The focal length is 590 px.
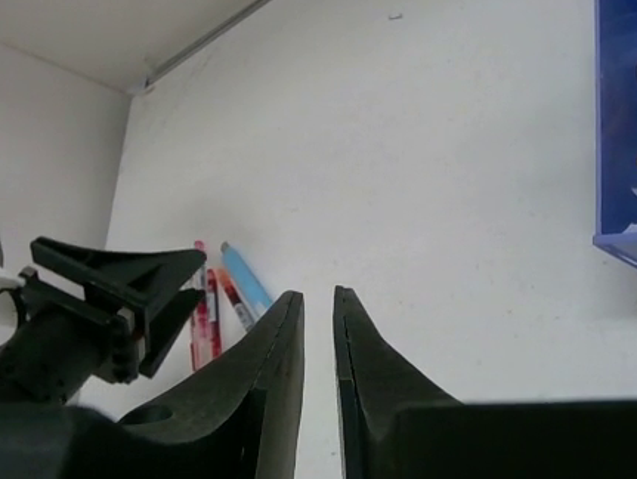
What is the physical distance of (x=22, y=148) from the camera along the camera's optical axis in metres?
0.817

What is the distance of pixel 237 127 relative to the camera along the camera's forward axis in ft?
2.135

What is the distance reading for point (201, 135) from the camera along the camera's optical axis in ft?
2.318

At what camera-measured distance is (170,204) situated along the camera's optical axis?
0.717m

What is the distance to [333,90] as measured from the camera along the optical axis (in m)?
0.541

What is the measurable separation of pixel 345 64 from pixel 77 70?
526mm

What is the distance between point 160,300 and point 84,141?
1.820ft

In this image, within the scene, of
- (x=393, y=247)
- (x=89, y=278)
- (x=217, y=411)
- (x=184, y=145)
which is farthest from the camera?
(x=184, y=145)

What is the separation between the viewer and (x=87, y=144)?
0.885m

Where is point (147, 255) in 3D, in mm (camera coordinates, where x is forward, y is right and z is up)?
(446, -129, -12)

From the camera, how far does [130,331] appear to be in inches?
15.93

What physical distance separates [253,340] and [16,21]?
0.840 m

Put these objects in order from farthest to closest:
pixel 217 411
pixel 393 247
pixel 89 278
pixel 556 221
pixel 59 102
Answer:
pixel 59 102, pixel 393 247, pixel 89 278, pixel 556 221, pixel 217 411

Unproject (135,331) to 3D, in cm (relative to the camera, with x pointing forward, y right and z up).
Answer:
(41.2, -12.7, -6.4)

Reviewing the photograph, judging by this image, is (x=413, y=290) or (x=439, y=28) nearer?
(x=413, y=290)

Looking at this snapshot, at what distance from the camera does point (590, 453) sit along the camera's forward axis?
3.1 centimetres

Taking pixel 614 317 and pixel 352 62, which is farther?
pixel 352 62

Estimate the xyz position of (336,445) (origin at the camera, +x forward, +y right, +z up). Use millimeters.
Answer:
(430, 13, -151)

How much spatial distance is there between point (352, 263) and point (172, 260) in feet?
0.456

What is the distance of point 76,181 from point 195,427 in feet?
2.862

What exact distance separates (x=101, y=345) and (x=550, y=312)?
0.296 meters

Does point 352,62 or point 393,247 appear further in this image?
point 352,62

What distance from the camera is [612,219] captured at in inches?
10.47
